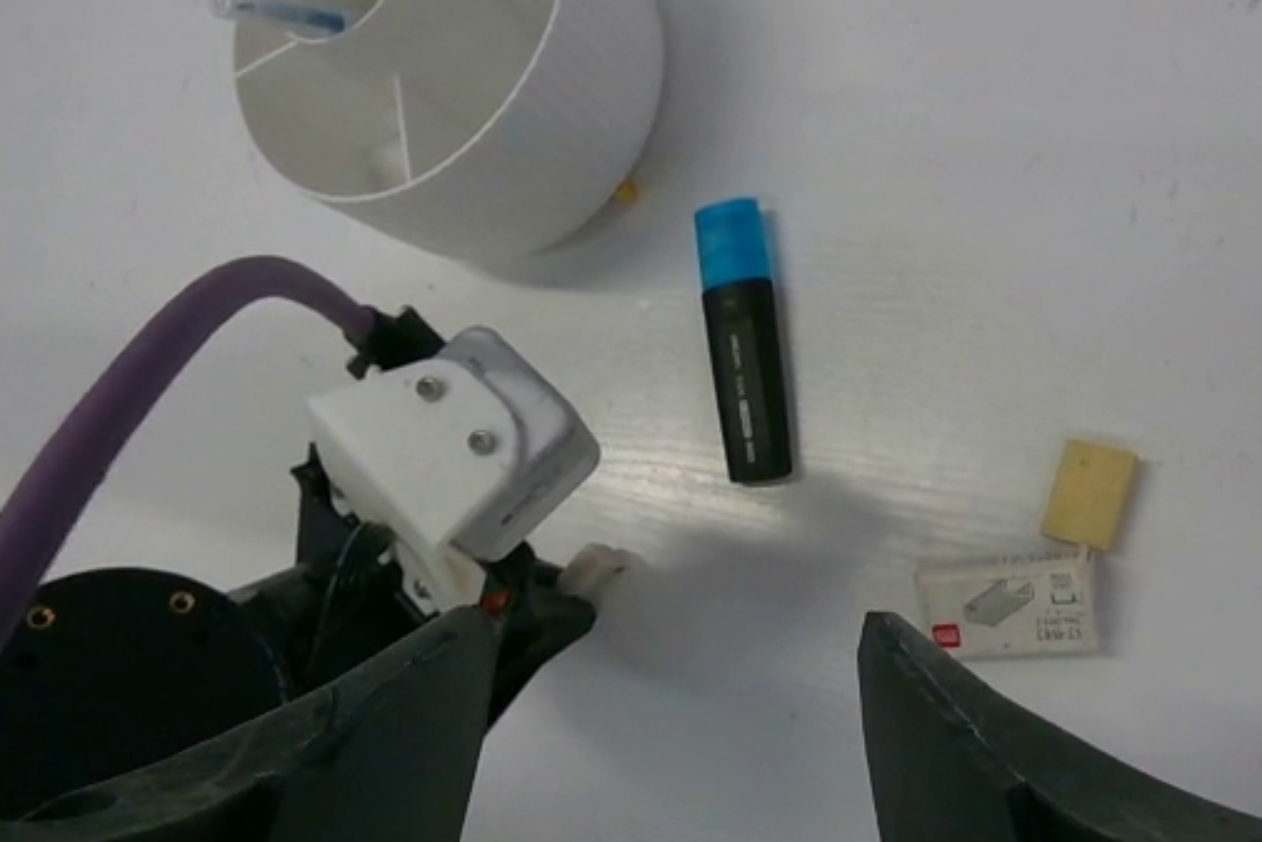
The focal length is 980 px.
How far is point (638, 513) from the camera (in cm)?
38.2
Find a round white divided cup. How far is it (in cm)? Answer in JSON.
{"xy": [451, 76], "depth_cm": 33.8}
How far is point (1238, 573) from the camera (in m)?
0.298
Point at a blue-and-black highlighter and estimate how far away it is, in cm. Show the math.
Pixel: (743, 346)
Edge pixels: (730, 201), (762, 482)
Size in pixels = sqrt((762 - 730)^2 + (482 - 201)^2) = 283 px
Actual size: about 10.5 cm
Depth = focal length * actual size / size in pixels = 980 * 10.5 / 283 = 36.4 cm
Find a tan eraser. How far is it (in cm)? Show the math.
Pixel: (1088, 488)
Edge pixels: (1076, 544), (1105, 443)
Size in pixels = sqrt((1105 - 1076)^2 + (544 - 443)^2) = 105 px
Actual size: about 3.3 cm
Depth = focal length * actual size / size in pixels = 980 * 3.3 / 105 = 30.8 cm
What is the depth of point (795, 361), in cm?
36.2
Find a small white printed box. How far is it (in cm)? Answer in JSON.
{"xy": [1013, 605], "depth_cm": 30.6}
